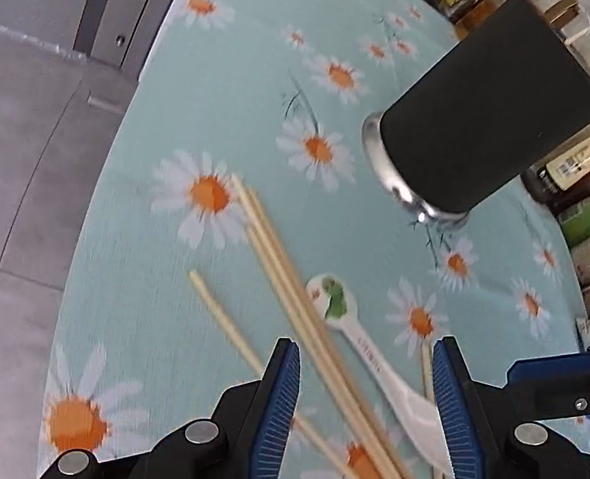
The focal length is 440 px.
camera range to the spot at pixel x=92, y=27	120.6 cm
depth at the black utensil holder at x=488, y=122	25.7 cm
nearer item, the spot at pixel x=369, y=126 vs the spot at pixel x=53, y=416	The spot at pixel x=53, y=416
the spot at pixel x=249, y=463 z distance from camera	7.6 cm
